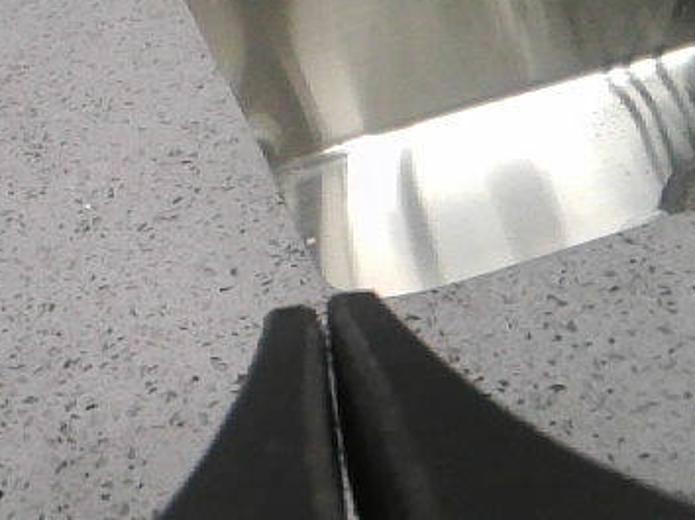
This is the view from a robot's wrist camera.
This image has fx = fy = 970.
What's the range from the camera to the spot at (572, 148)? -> The spot at (572, 148) sits about 624 millimeters away.
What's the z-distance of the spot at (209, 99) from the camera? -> It's about 271 millimeters away.
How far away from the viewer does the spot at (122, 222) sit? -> About 231 millimeters.
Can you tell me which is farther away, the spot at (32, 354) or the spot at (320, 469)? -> That's the spot at (32, 354).
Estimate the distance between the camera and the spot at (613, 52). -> That's 629 millimeters.
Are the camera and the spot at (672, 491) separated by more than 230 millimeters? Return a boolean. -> False
